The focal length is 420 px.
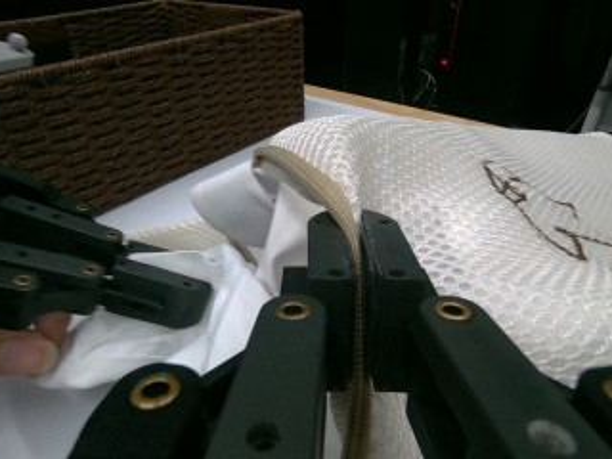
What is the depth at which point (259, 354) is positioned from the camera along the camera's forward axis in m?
0.061

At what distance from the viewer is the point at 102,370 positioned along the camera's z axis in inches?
7.45

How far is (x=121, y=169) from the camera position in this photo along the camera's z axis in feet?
1.145

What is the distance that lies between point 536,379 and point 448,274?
11.3cm

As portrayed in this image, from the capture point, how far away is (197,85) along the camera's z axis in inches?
14.68

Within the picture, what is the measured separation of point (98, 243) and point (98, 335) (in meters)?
0.045

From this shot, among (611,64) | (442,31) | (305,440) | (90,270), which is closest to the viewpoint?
(305,440)

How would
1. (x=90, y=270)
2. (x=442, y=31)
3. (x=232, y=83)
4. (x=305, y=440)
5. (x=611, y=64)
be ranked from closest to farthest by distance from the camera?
(x=305, y=440)
(x=90, y=270)
(x=232, y=83)
(x=611, y=64)
(x=442, y=31)

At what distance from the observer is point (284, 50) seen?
0.437 meters

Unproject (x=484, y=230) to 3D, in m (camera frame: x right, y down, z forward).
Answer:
(0.080, 0.000, 0.185)

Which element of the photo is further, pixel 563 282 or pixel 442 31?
pixel 442 31

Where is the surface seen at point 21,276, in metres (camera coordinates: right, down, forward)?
(-0.101, 0.017, 0.149)

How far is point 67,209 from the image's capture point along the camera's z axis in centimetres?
18.6

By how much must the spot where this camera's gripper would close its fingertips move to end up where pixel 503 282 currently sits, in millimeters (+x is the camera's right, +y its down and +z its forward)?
(68, 15, 52)

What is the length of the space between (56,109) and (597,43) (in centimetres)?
159.8

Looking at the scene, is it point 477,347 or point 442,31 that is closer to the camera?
point 477,347

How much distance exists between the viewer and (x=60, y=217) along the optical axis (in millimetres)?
179

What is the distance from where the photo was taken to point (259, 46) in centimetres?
40.9

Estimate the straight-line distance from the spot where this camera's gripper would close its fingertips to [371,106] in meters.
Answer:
0.470

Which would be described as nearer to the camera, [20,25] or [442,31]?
[20,25]

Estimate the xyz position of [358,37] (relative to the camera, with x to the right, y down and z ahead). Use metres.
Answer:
(0.189, -0.691, 1.486)

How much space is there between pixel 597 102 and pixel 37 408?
168.1cm

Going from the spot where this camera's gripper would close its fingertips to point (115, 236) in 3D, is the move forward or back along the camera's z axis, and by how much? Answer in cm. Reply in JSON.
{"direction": "forward", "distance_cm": 7.0}

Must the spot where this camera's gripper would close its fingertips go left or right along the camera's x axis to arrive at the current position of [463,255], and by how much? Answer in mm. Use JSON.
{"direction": "right", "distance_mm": 55}

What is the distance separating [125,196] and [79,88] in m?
0.093

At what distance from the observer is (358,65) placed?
5.076 feet

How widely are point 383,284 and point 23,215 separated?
160 millimetres
